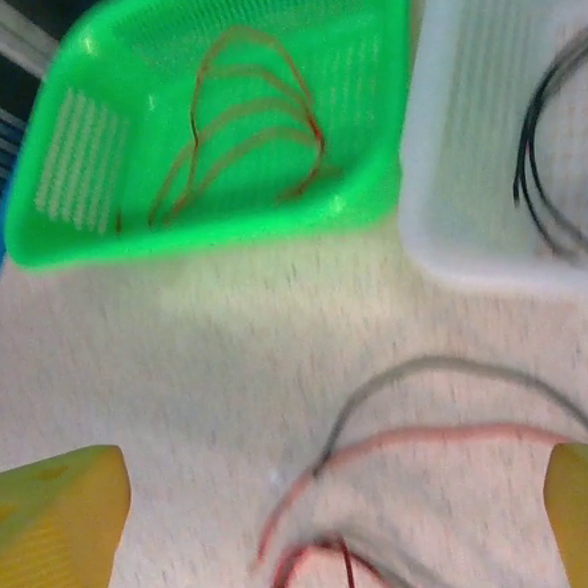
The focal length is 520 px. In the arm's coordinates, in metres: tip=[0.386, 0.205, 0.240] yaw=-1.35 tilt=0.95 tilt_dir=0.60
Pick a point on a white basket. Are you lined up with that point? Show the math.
White basket: at (499, 15)
Going straight down, the gripper lands at: (533, 488)
Error right in the image ≈ 0.032 m, after correcting for the viewing angle (in raw pixels, the point is left of the landing spot)
Error up in the image ≈ 0.260 m
Image right, in the arm's axes = (cos(yaw), sin(yaw)) = (cos(-1.35), sin(-1.35)) = (0.219, -0.976)
Image up, in the arm's axes = (-sin(yaw), cos(yaw)) = (0.976, 0.219)
Move = error right · image right + error up · image up = 0.032 · (0.219, -0.976) + 0.260 · (0.976, 0.219) = (0.261, 0.026) m
Goal = tip + move = (0.386, 0.205) + (0.261, 0.026) = (0.647, 0.231) m
Length of the move = √(0.261² + 0.026²) = 0.262 m
Lined up (within 0.02 m)? 0.262 ≥ 0.02, so no
